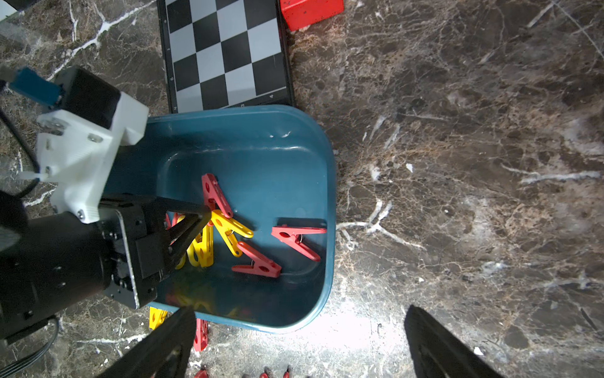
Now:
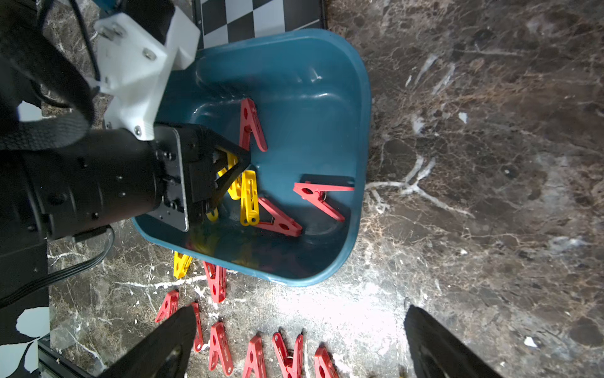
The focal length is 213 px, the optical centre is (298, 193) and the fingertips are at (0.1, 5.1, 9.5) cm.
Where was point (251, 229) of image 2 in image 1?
[231, 274]
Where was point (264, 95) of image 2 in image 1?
[239, 145]
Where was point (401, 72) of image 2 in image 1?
[358, 129]
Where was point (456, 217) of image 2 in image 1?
[412, 250]
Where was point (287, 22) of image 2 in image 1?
[257, 85]
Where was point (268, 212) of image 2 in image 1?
[247, 256]
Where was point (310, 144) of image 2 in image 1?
[284, 190]
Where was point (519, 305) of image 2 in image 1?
[467, 320]
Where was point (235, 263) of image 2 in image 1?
[216, 314]
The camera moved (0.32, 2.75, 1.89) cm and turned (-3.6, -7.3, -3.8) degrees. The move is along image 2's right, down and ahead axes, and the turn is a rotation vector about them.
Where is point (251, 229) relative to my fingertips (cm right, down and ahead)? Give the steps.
Same point in image 1: (231, 274)
Lens distortion: small, but non-square pixels can throw off triangulation
Depth: about 23.2 cm
Right of the camera: about -5.2 cm
Down from the camera: about 3.6 cm
Offset = (right, down, depth) - fingertips = (-5.2, 3.6, 23.2) - (0.1, 5.1, 9.5) = (-5.3, -1.5, 13.7) cm
Between the fingers? no
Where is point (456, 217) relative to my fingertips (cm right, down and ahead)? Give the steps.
Same point in image 1: (412, 250)
Lens distortion: small, but non-square pixels can throw off triangulation
Depth: about 16.6 cm
Right of the camera: about 12.4 cm
Down from the camera: about 1.7 cm
Offset = (right, down, depth) - fingertips = (12.4, 1.7, 16.6) - (0.1, 5.1, 9.5) = (12.3, -3.4, 7.1) cm
Between the fingers? no
